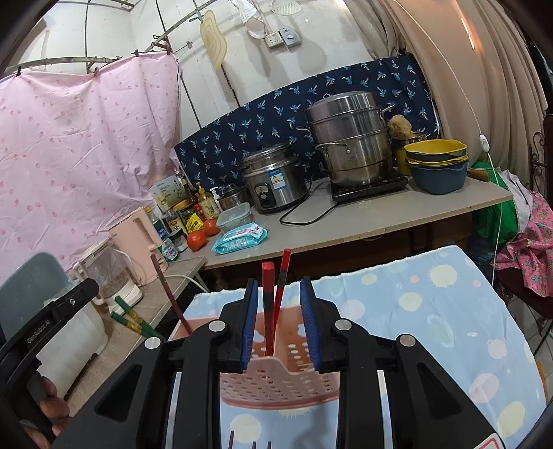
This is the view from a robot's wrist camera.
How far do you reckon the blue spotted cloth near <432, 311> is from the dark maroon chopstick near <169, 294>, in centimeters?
about 39.5 cm

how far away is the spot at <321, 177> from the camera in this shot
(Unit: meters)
about 1.114 m

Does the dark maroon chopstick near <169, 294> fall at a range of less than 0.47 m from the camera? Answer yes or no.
yes

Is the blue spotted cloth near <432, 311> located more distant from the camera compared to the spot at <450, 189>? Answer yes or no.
no

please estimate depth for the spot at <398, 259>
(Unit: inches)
about 25.8 in

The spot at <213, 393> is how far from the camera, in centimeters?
about 4.7 cm

